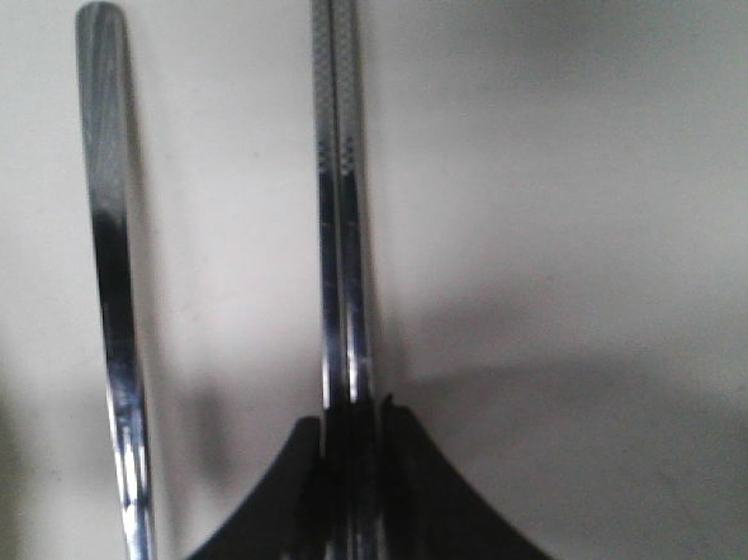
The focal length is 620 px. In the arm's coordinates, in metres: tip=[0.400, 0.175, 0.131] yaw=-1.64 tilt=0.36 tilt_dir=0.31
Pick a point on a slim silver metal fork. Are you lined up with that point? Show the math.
Slim silver metal fork: at (100, 24)
Going straight down, the gripper lands at: (361, 456)
Offset right in the picture ≈ -0.050 m
Offset up in the picture ≈ 0.086 m
Picture right, in the arm's axes = (cos(yaw), sin(yaw)) = (cos(-1.64), sin(-1.64)) = (-0.069, -0.998)
Picture up, in the arm's axes = (-sin(yaw), cos(yaw)) = (0.998, -0.069)
Move = offset right · picture right + offset up · picture up = -0.050 · (-0.069, -0.998) + 0.086 · (0.998, -0.069) = (0.089, 0.044) m
Goal = tip + move = (0.400, 0.175) + (0.089, 0.044) = (0.489, 0.219) m
Length of the move = √(0.089² + 0.044²) = 0.099 m
Lined up (within 0.02 m)? 0.099 ≥ 0.02, so no
